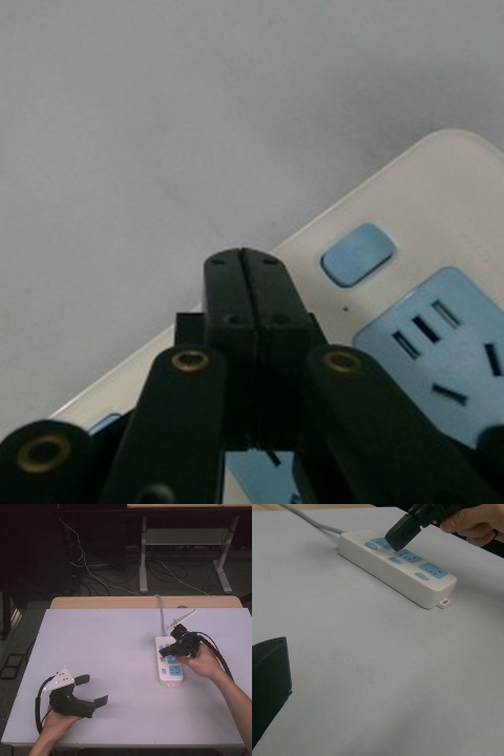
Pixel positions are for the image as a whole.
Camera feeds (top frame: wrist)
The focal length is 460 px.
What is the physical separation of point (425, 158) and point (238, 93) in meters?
0.08

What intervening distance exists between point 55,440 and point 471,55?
190 mm

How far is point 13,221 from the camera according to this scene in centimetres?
17.3

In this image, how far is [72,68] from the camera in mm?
197

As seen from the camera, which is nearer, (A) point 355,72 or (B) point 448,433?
(B) point 448,433

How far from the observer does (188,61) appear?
0.19m

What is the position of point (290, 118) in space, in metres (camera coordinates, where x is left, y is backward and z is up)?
(-0.014, -0.178, 0.051)

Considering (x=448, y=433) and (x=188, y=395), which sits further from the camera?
(x=448, y=433)

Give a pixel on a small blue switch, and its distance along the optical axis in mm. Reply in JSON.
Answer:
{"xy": [355, 253], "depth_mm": 127}

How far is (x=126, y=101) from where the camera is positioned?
0.615 ft

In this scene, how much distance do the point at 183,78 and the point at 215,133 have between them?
3.2 cm

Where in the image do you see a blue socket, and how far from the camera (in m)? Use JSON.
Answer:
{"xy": [458, 351], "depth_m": 0.117}

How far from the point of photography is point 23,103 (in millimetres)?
193

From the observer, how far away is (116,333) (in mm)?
155

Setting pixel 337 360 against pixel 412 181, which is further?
pixel 412 181

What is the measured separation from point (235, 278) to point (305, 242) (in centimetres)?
4.2

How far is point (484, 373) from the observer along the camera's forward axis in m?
0.12

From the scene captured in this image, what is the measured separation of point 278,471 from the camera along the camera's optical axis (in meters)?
0.11

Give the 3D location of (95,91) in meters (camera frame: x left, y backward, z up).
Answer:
(0.068, -0.191, 0.070)
